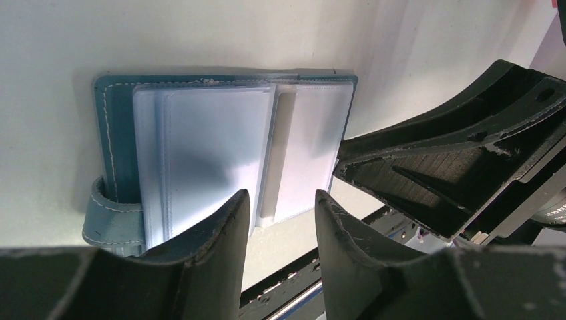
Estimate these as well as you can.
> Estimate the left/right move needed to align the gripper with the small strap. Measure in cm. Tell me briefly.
Roughly 7 cm left.
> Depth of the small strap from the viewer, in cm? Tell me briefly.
Roughly 12 cm.
